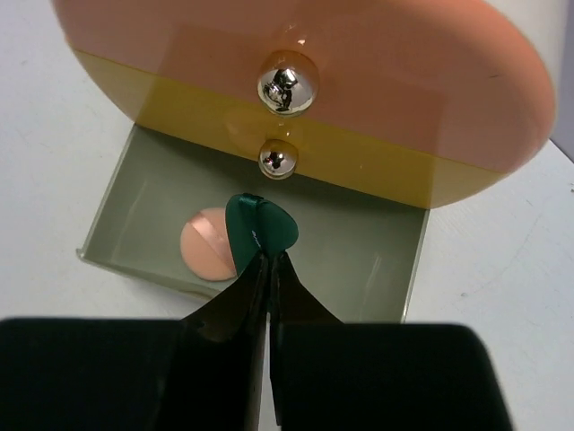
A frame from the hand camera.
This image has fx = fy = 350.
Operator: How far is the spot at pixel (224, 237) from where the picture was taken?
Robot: ~28.7 cm.
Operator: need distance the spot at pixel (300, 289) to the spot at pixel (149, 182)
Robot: ~20.0 cm.
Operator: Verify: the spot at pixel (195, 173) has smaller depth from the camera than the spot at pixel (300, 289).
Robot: Nope.
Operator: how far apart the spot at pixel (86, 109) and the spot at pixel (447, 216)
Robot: ~36.5 cm.
